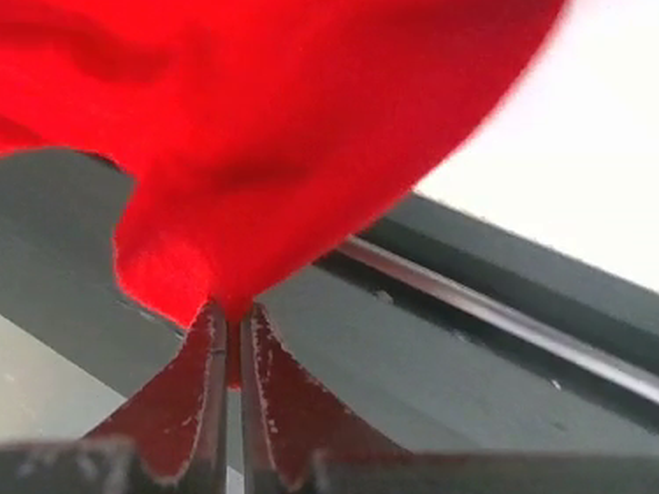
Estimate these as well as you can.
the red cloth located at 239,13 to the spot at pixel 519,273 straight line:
105 mm
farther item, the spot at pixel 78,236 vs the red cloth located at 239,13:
The spot at pixel 78,236
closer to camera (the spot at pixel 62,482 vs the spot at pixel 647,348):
The spot at pixel 62,482
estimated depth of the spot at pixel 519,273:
198 mm
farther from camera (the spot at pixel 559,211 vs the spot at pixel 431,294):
The spot at pixel 431,294
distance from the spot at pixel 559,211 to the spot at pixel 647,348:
45 mm
